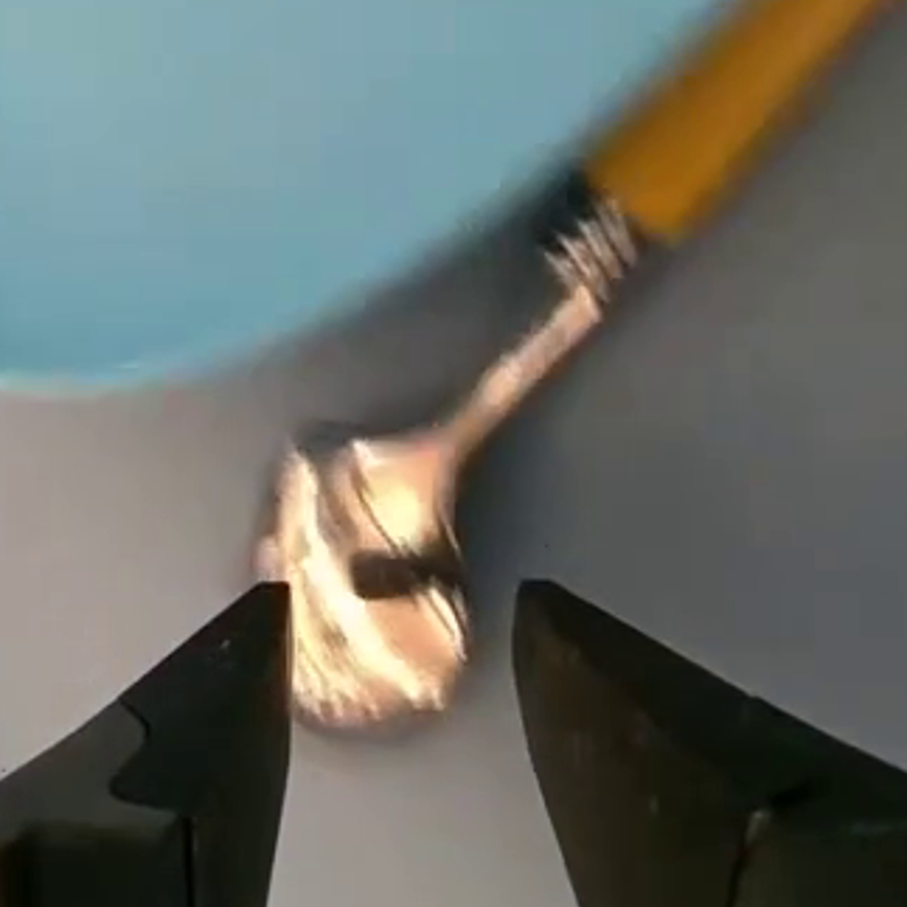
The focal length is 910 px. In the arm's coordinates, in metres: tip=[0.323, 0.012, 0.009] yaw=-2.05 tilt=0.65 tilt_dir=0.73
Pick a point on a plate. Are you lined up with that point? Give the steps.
Plate: pixel (91, 169)
Spot straight below the gripper: (494, 595)
Error right in the picture ≈ -0.076 m
Error up in the picture ≈ 0.065 m
Picture right, in the arm's axes = (cos(yaw), sin(yaw)) = (cos(-2.05), sin(-2.05)) = (-0.461, -0.887)
Picture up, in the arm's axes = (-sin(yaw), cos(yaw)) = (0.887, -0.461)
Move = error right × picture right + error up × picture up = -0.076 × (-0.461, -0.887) + 0.065 × (0.887, -0.461) = (0.093, 0.037) m
New position = tip + move = (0.323, 0.012) + (0.093, 0.037) = (0.416, 0.049) m
Length of the move = √(0.093² + 0.037²) = 0.100 m
Lined up (within 0.02 m)? 0.100 ≥ 0.02, so no
